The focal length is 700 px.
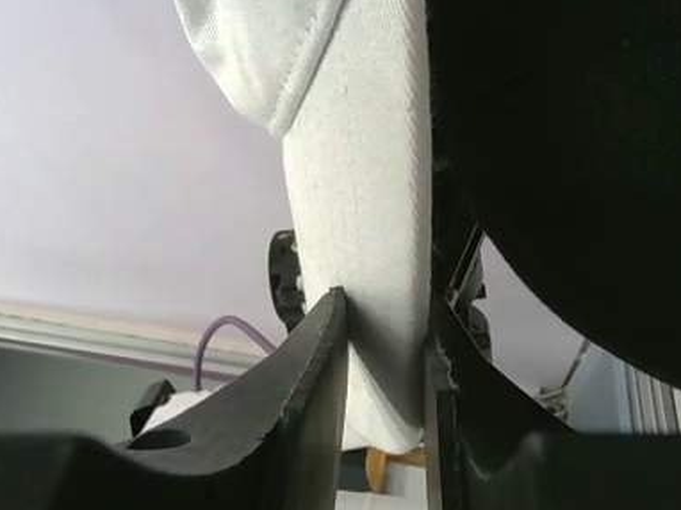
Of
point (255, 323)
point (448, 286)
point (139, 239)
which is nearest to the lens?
point (448, 286)

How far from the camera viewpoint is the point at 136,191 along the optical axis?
0.768 m

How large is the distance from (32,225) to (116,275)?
0.110 m

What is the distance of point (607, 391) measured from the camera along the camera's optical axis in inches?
27.86

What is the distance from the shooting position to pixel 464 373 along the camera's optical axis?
0.308ft

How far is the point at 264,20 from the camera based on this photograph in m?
0.116

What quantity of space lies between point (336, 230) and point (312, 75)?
0.099 ft

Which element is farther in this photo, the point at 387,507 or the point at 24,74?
the point at 24,74

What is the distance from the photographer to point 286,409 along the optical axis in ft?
0.275

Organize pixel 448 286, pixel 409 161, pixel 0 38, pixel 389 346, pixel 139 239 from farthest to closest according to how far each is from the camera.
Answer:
pixel 139 239, pixel 0 38, pixel 448 286, pixel 389 346, pixel 409 161

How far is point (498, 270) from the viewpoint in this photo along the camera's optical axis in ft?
2.503

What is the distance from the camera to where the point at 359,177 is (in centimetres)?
12.2

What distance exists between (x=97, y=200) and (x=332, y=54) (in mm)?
730

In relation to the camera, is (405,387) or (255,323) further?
(255,323)

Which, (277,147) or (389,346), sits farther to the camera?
(277,147)

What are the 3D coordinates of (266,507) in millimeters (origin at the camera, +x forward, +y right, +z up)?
(62, -6, -22)

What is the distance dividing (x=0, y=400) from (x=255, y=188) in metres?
2.672

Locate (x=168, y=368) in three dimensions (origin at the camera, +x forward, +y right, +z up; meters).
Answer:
(0.930, -0.218, -0.144)

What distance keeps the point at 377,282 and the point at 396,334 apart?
0.012m

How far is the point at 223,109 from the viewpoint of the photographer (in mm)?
659

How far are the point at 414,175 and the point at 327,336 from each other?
0.030 meters

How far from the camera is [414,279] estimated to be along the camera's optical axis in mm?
128

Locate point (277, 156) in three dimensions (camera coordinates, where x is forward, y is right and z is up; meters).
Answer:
(0.689, -0.060, 0.097)
